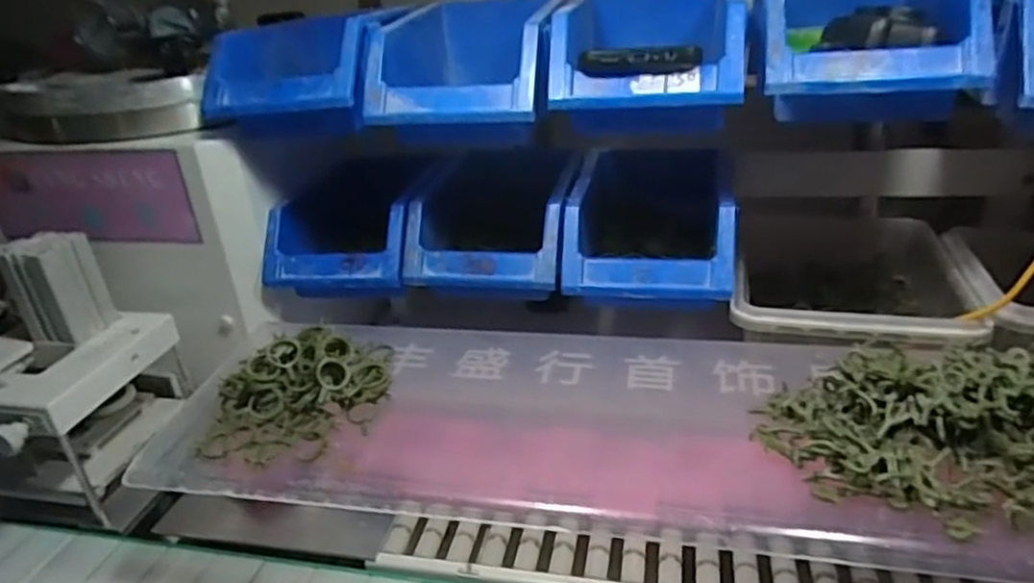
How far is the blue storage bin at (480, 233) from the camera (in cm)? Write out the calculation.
Opposite edges: (406, 227), (560, 225)
Actual size ≈ 13.2 cm
Size in pixels = √((560 - 406)² + (227 - 225)²) = 154 px
Focal length ≈ 680 px
Distance = focal length · actual size / size in pixels = 680 · 13.2 / 154 = 58.3 cm
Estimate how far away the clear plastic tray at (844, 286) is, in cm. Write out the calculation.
Opposite edges: (734, 283), (989, 299)
Actual size ≈ 20.8 cm
Size in pixels = √((989 - 734)² + (299 - 283)²) = 256 px
Distance = focal length · actual size / size in pixels = 680 · 20.8 / 256 = 55.2 cm
